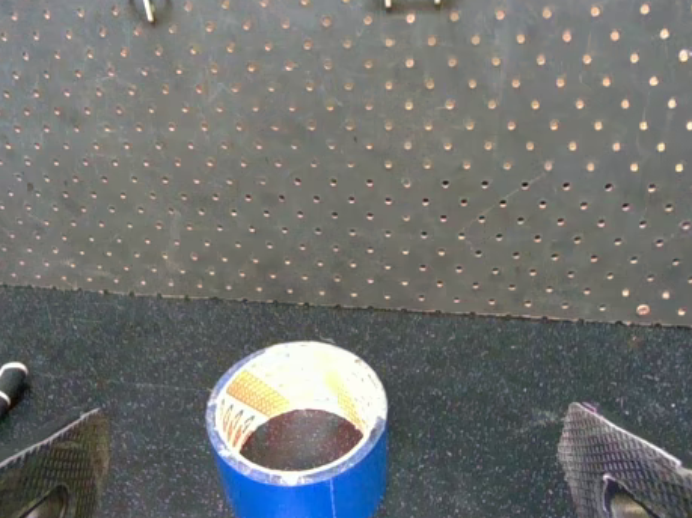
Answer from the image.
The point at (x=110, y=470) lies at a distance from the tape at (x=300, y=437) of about 4 inches.
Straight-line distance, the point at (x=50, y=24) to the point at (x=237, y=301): 9 inches.
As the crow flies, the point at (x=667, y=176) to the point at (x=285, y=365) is 10 inches.
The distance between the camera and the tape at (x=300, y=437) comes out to 11 inches.
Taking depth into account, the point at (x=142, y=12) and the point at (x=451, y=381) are 12 inches apart.
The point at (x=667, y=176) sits 12 inches from the camera.
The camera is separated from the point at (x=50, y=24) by 13 inches.
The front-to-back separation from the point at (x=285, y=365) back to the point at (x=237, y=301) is 5 inches.
